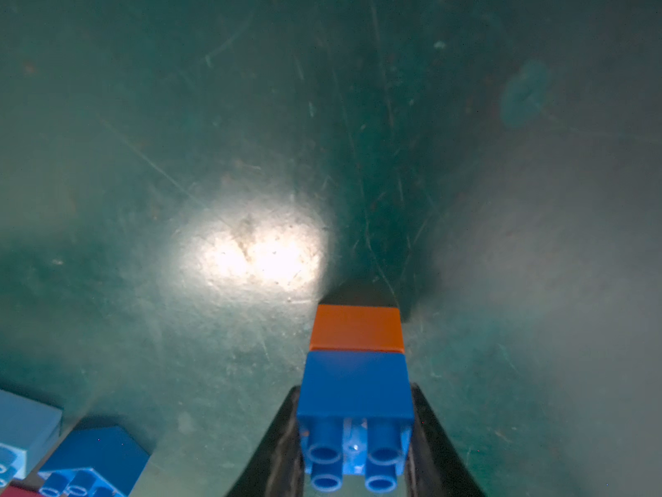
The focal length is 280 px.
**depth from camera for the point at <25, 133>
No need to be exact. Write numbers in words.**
Four inches.

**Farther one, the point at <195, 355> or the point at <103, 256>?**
The point at <195, 355>.

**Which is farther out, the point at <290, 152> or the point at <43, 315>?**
The point at <43, 315>.

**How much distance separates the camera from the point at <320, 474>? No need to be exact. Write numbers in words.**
Three inches.

